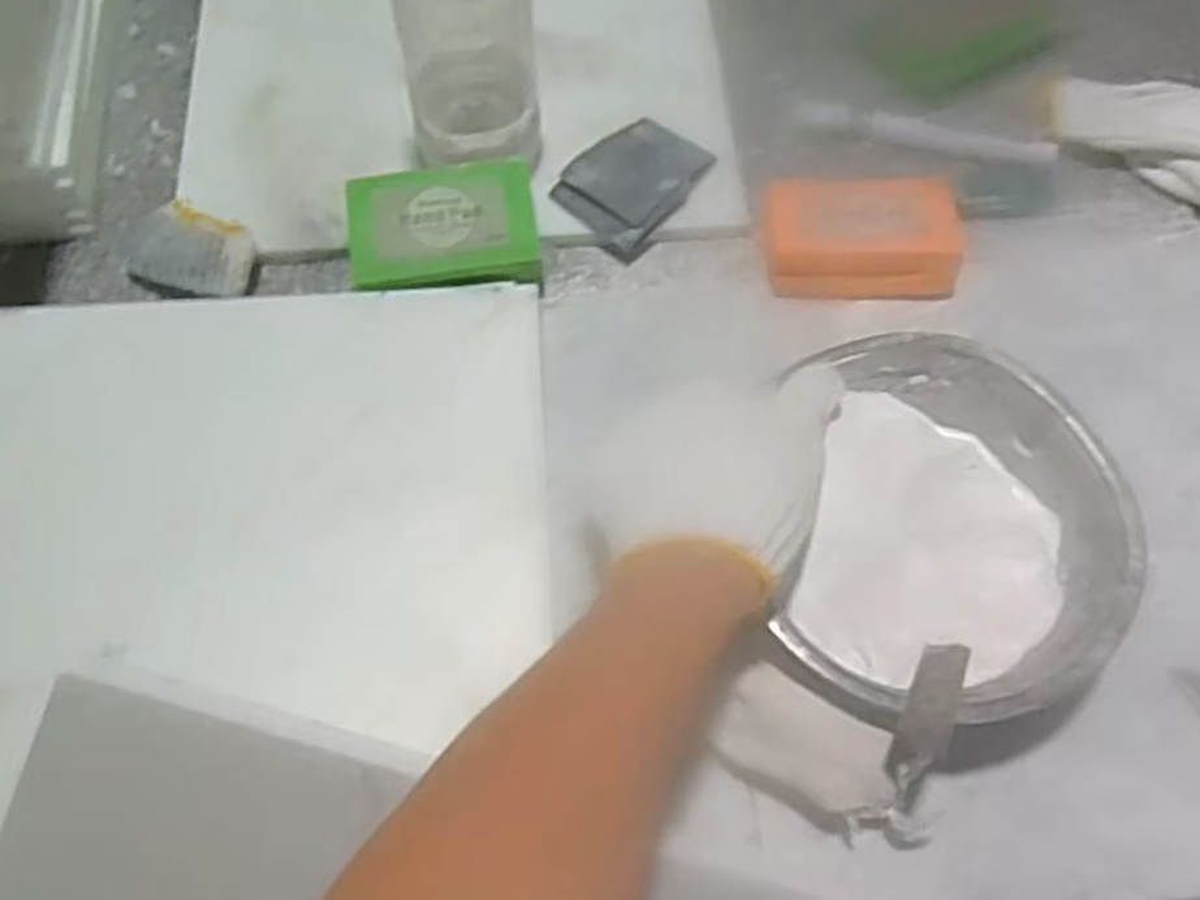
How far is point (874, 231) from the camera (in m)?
0.506
